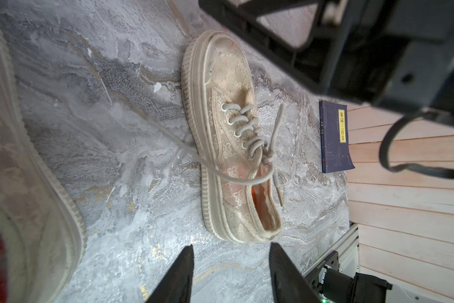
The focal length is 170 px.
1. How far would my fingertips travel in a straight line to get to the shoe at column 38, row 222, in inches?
around 5.6 inches
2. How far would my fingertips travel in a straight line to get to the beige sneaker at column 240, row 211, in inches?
around 3.5 inches
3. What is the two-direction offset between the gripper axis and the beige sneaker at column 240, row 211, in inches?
0.4 inches right / 1.8 inches down
